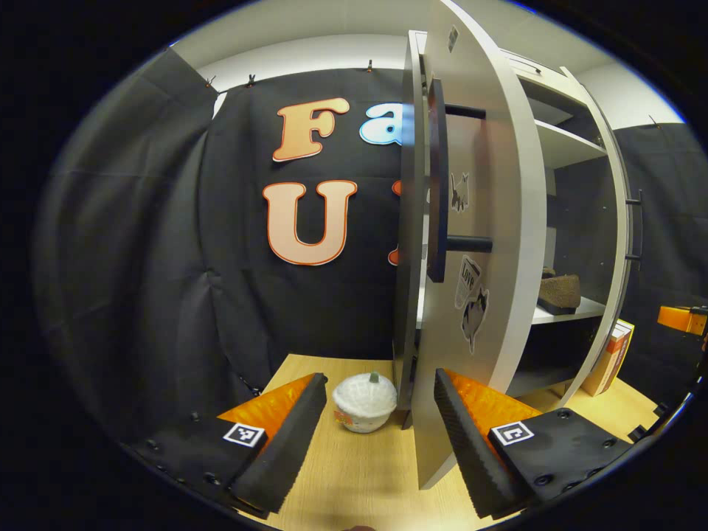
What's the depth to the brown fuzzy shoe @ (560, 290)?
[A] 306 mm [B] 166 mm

A

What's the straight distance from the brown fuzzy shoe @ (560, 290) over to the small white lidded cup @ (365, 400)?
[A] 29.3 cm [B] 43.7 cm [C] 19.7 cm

B

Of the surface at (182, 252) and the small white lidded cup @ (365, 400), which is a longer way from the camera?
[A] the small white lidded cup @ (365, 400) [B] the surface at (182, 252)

B

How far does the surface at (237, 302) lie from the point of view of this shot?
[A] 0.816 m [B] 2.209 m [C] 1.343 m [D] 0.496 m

A

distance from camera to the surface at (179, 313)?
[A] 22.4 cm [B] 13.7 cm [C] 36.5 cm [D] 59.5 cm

D

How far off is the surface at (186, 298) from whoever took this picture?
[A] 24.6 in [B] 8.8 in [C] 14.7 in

A

